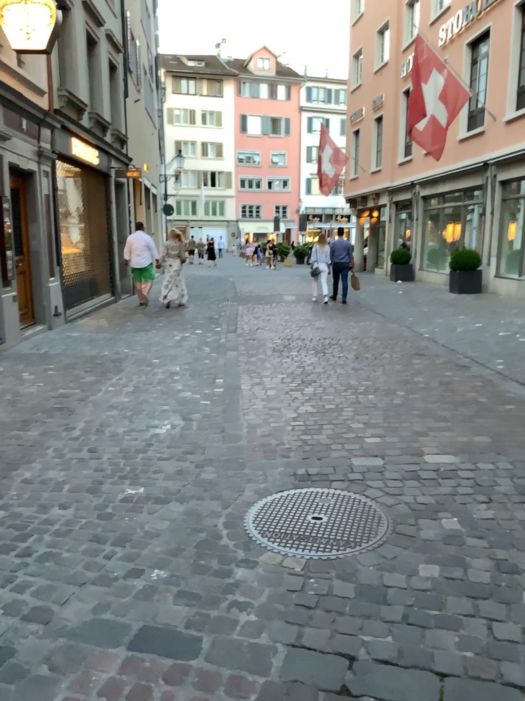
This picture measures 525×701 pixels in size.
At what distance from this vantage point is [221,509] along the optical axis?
2994 mm

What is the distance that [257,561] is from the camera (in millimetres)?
2480

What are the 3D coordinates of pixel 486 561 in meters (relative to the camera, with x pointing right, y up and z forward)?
(0.96, -0.93, 2.45)

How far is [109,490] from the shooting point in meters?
3.19

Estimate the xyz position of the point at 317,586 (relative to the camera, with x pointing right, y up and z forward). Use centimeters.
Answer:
(22, -96, 229)

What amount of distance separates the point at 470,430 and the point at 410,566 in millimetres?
1966

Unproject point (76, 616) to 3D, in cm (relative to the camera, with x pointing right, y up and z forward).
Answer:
(-68, -101, 213)

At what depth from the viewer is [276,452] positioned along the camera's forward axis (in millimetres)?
3826

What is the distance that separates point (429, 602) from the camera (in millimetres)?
2172

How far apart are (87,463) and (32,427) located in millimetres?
885

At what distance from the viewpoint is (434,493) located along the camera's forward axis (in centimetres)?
312

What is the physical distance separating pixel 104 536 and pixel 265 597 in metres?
0.89

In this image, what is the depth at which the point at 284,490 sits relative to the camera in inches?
127

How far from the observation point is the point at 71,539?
8.71 ft

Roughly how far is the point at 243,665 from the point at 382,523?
1.16 meters

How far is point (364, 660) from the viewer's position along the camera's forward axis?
187 cm

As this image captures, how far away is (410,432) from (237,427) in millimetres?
1257
